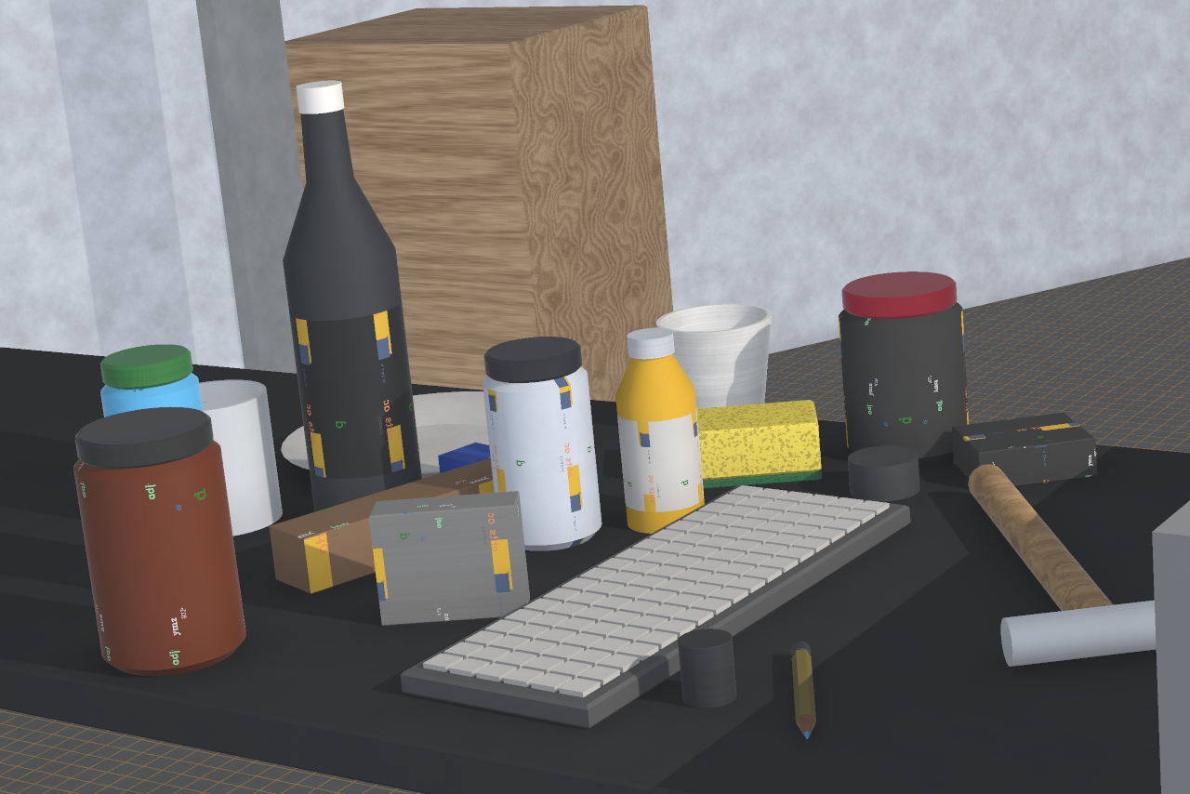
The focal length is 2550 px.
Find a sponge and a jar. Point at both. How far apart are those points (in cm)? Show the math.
Sponge: at (759, 443), depth ≈ 174.0 cm
Jar: at (903, 363), depth ≈ 173.6 cm
Offset across the image ≈ 11.2 cm
Depth offset = 174.0 - 173.6 = 0.4 cm
Straight-line distance = √(offset across the image² + depth offset²) = √(11.2² + 0.4²) = 11.2 cm
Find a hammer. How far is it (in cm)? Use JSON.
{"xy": [1063, 582], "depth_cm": 144.8}
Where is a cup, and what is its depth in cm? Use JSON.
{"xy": [722, 351], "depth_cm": 183.5}
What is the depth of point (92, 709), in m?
1.50
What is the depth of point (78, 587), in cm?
167.1
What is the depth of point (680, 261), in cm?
511.8
